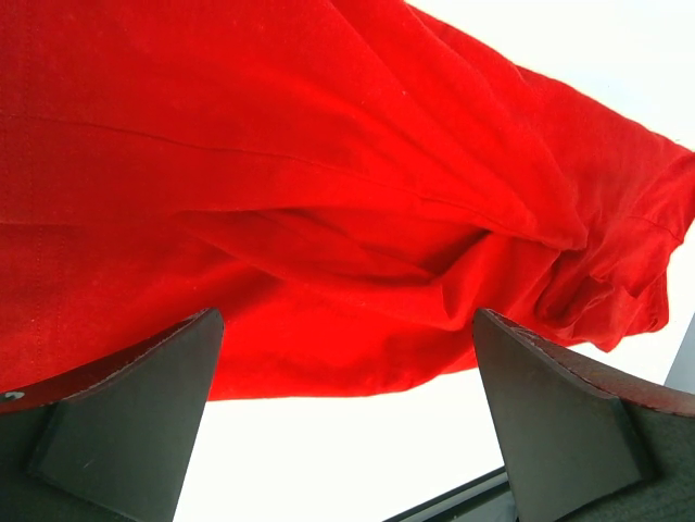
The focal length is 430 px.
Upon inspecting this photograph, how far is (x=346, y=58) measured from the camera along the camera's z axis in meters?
0.176

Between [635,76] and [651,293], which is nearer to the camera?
[635,76]

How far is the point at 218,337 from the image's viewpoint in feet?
0.488

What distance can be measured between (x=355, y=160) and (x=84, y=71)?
109 millimetres

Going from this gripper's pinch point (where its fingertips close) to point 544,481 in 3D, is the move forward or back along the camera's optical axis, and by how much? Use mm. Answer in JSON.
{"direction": "back", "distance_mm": 55}

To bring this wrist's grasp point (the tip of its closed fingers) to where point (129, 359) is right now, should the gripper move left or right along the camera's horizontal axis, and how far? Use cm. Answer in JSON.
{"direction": "left", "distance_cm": 4.7}

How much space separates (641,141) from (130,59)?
35.2 cm

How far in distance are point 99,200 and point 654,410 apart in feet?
0.557

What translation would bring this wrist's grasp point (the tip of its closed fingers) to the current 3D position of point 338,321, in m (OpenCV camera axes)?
(-0.002, 0.009, 0.080)

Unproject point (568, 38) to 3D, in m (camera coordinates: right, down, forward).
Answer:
(0.144, -0.150, 0.270)

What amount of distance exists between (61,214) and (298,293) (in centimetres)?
10.2

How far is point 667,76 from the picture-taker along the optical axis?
0.351 m

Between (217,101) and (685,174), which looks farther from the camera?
(685,174)

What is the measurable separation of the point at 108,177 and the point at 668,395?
6.77 inches

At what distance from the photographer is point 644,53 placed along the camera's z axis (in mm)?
321

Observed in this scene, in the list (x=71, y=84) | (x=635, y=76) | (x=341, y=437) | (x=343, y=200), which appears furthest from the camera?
(x=635, y=76)

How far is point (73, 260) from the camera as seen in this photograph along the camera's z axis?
15.8 centimetres

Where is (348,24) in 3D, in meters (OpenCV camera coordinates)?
(0.002, -0.100, 0.171)

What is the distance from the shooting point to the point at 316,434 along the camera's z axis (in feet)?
0.870

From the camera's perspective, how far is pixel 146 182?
15.7 centimetres

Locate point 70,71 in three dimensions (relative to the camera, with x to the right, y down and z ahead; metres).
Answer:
(-0.091, -0.067, 0.141)

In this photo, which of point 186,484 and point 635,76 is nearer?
point 186,484

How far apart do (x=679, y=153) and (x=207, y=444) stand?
1.426 ft

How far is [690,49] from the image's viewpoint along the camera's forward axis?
35.6 centimetres

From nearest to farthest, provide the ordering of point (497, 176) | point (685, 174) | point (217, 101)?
point (217, 101), point (497, 176), point (685, 174)

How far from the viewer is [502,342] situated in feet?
0.395

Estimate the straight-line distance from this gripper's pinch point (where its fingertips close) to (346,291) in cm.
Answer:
6.4
